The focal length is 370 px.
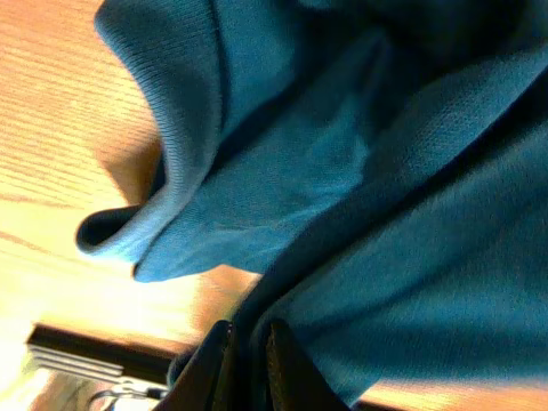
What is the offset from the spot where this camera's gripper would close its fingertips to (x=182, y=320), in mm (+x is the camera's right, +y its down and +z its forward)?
(-74, 70, 233)

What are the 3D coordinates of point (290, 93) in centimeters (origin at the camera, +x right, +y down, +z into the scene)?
(0.7, -5.1, 17.0)

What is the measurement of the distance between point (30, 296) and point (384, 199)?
1.185ft

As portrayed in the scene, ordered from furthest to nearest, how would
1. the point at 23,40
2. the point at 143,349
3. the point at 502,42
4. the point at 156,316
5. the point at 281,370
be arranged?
the point at 143,349
the point at 156,316
the point at 23,40
the point at 502,42
the point at 281,370

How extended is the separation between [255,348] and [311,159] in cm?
11.6

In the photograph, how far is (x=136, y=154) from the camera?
0.210 m

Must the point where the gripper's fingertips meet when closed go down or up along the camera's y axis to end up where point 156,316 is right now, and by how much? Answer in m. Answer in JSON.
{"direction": "down", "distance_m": 0.067}

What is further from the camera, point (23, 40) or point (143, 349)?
point (143, 349)

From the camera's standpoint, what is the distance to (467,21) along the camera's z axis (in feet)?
0.475

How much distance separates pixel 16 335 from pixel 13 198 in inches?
9.46

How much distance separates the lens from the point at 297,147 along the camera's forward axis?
0.577 ft

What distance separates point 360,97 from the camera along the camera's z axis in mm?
165

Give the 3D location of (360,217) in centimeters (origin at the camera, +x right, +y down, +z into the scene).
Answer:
(2.2, 0.3, 9.7)

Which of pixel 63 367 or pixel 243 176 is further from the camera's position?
pixel 63 367

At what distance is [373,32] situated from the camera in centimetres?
15.2

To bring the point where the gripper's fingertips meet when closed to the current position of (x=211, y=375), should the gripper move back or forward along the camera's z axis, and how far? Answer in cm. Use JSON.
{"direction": "back", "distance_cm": 3.0}

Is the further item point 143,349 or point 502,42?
point 143,349

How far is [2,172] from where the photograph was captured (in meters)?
0.229

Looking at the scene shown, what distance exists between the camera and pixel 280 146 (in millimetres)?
175

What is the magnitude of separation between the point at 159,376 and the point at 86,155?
10.37 inches

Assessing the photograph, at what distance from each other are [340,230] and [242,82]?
0.094 metres

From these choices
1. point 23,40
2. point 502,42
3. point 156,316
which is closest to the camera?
point 502,42

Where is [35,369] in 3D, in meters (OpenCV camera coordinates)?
(-0.293, 0.202, 0.429)

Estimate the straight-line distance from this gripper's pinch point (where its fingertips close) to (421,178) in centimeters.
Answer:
6.3

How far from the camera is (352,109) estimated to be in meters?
0.168

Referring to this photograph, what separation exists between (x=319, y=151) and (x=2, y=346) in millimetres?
468

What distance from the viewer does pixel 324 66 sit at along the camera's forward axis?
0.532 feet
